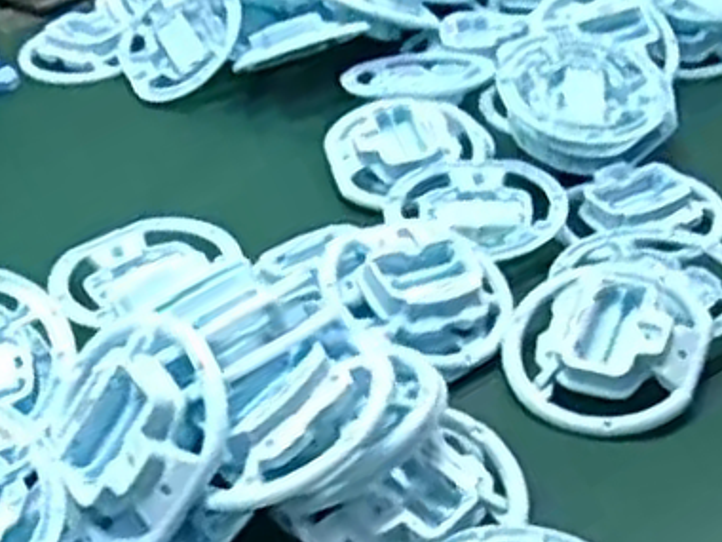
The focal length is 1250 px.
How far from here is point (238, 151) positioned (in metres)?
0.891

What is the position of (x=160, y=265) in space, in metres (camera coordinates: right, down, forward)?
(-0.117, -0.003, 0.737)

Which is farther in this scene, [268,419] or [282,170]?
[282,170]

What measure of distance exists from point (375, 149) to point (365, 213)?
51mm

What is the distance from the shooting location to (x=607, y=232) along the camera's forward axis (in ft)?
2.419

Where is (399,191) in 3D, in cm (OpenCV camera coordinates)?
(2.4, -4.9, 78.4)

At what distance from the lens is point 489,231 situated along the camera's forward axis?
0.748m

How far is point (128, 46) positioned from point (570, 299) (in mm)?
491

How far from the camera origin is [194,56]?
96.3 cm

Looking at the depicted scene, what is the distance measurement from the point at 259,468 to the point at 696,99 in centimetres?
59.5

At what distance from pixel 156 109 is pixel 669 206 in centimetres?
39.5

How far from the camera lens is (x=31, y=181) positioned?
898mm

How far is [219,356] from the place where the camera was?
1.815 feet

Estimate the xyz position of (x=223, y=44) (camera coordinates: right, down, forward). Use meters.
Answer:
(-0.102, -0.168, 0.950)

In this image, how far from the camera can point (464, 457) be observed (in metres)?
0.563

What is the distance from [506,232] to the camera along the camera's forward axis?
29.31 inches

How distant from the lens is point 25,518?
1.781ft

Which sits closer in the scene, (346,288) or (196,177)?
(346,288)

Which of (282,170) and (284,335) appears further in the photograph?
(282,170)

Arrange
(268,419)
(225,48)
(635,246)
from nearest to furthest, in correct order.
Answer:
(268,419), (635,246), (225,48)

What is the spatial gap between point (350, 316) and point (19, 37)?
1.764 ft

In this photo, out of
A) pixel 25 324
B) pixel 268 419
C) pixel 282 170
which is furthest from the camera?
pixel 282 170

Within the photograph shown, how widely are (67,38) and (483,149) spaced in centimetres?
38.4
